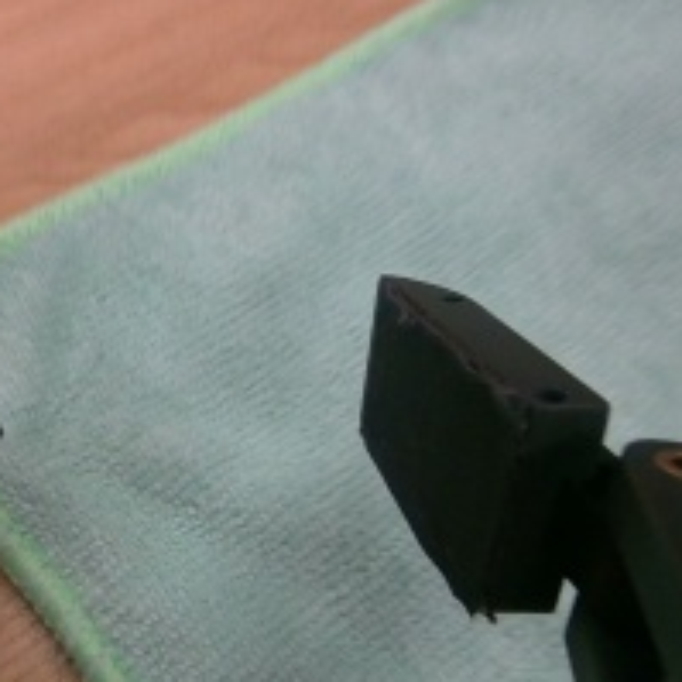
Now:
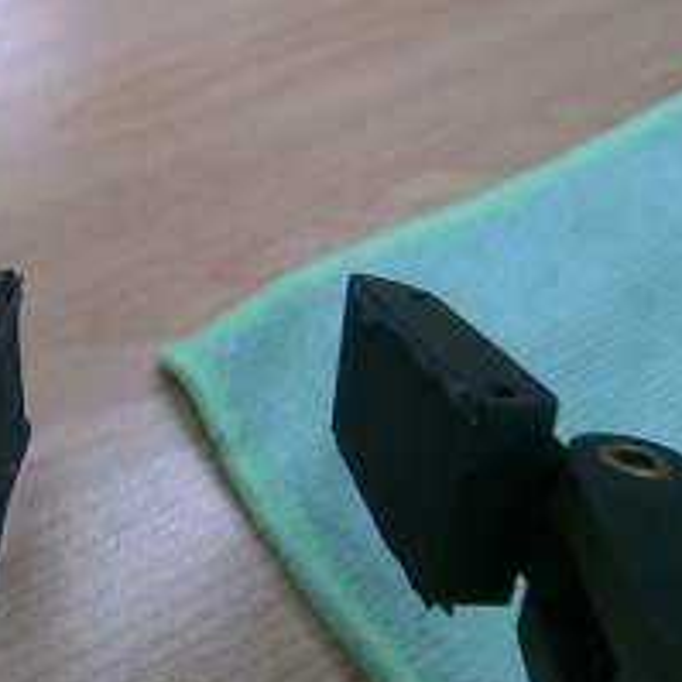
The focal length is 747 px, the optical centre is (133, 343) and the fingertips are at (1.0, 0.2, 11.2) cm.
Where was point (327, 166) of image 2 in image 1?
[46, 115]
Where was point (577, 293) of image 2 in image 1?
[267, 227]
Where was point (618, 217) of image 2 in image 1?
[311, 150]
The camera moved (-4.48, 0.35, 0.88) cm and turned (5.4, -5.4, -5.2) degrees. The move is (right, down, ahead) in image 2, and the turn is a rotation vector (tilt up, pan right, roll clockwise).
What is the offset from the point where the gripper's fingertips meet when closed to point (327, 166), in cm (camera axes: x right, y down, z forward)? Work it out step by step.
In image 1: (46, 115)
Lens distortion: small
Corrected for the turn = (46, 115) rotated by (-5.4, 5.4, 5.2) degrees = (135, 187)
Disparity in x = 135 − 327 = -192 px
Pixels from centre = 135 − 133 = 2 px
Depth = (focal length × move right − pixels from centre × move ahead) / disparity = (747 × (-4.48) − 2 × 0.88) / (-192) = (-3346.56 − 1.76) / (-192) = -3348.32 / (-192) = 17.4 cm
Right of the camera = (x − centre x) × depth / focal length = (327 − 133) × 17.4 / 747 = 4.5 cm
Down from the camera = (y − centre y) × depth / focal length = (166 − 343) × 17.4 / 747 = -4.1 cm
Offset = (right, down, depth) − fingertips = (4.5, -4.1, 17.4) − (1.0, 0.2, 11.2) = (3.5, -4.3, 6.2) cm
Between the fingers? no
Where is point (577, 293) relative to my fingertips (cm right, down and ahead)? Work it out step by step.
In image 1: (267, 227)
Lens distortion: small
Corrected for the turn = (267, 227) rotated by (-5.4, 5.4, 5.2) degrees = (346, 312)
Disparity in x = 346 − 577 = -231 px
Pixels from centre = 346 − 133 = 213 px
Depth = (focal length × move right − pixels from centre × move ahead) / disparity = (747 × (-4.48) − 213 × 0.88) / (-231) = (-3346.56 − 187.44) / (-231) = -3534 / (-231) = 15.3 cm
Right of the camera = (x − centre x) × depth / focal length = (577 − 133) × 15.3 / 747 = 9.1 cm
Down from the camera = (y − centre y) × depth / focal length = (293 − 343) × 15.3 / 747 = -1.0 cm
Offset = (right, down, depth) − fingertips = (9.1, -1.0, 15.3) − (1.0, 0.2, 11.2) = (8.1, -1.2, 4.1) cm
Between the fingers? no
